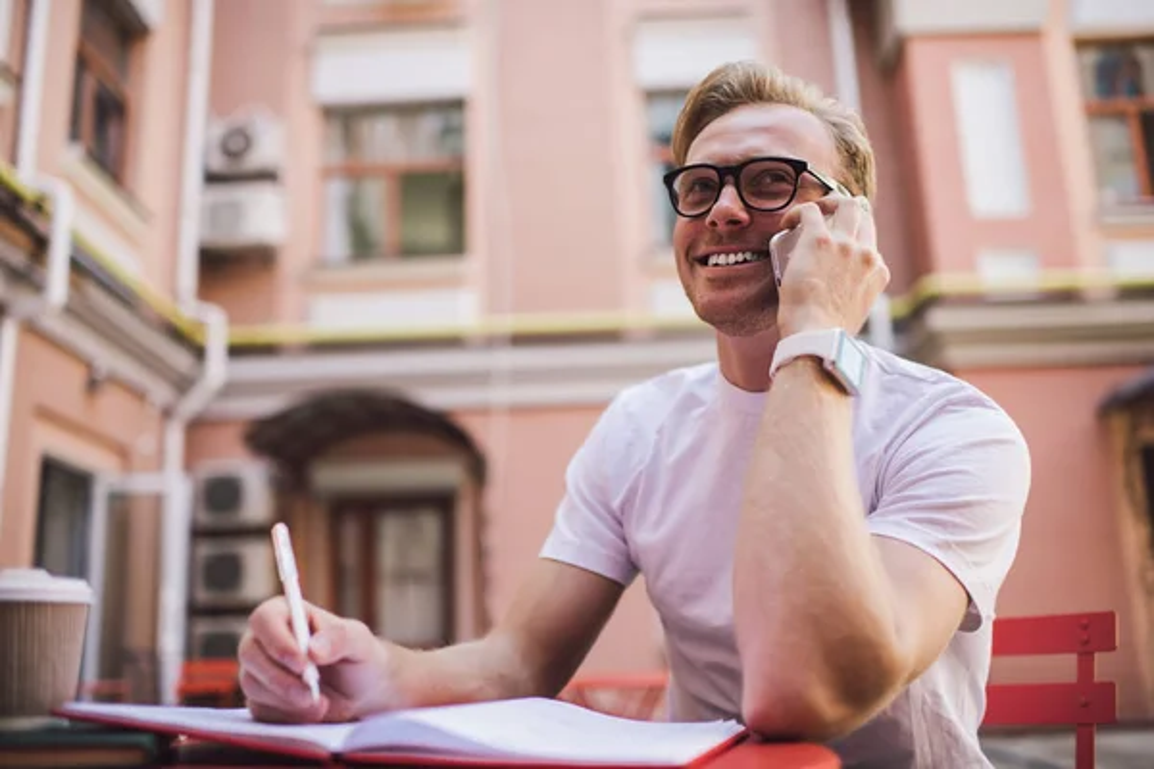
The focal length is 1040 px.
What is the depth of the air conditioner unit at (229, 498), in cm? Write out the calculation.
Endpoints: (194, 494), (273, 494)
True size: about 34.3 cm
Size in pixels = 273 - 194 = 79 px
Distance from the camera = focal length * true size / size in pixels = 1040 * 34.3 / 79 = 451.5 cm
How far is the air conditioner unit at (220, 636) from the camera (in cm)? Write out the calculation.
Endpoints: (188, 630), (244, 630)
True size: about 22.8 cm
Size in pixels = 244 - 188 = 56 px
Distance from the camera = focal length * true size / size in pixels = 1040 * 22.8 / 56 = 423.4 cm
